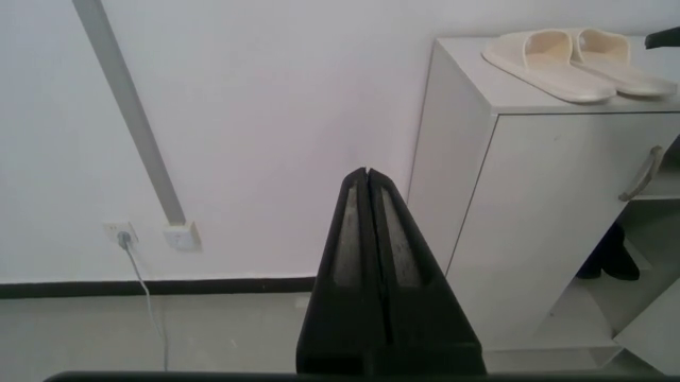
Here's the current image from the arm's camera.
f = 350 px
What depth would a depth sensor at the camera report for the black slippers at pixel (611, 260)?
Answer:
81.9 cm
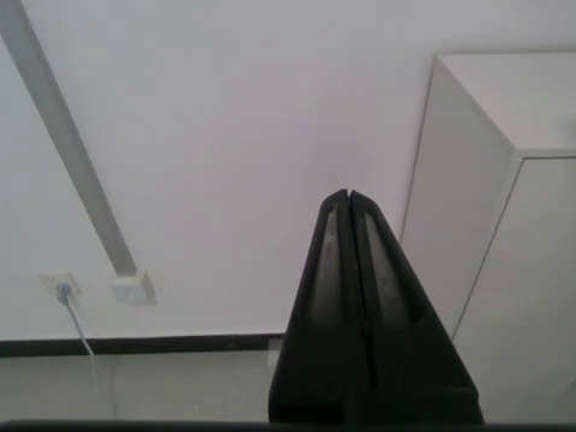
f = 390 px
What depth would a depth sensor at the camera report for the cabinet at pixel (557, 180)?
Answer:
39.4 cm
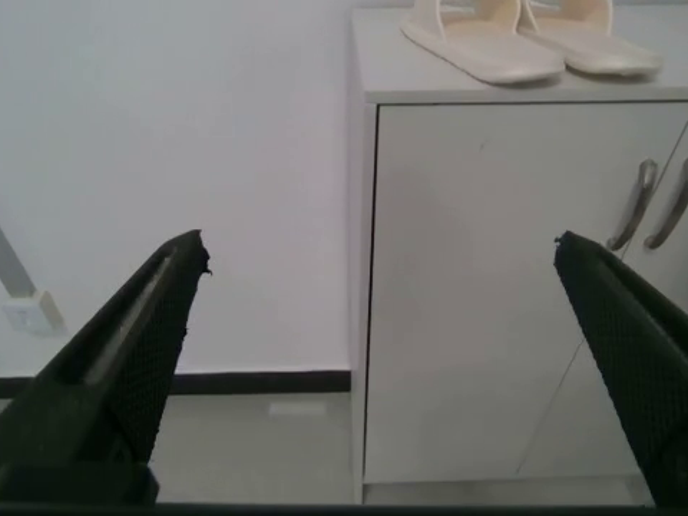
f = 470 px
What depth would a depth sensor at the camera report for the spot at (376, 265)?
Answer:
48.8 cm
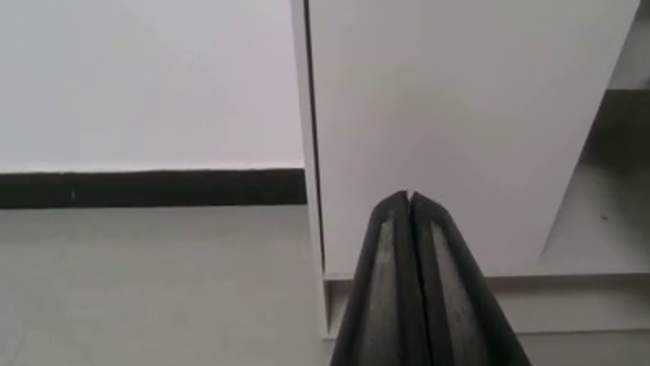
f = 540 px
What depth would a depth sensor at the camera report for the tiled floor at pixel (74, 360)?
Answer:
74.2 cm
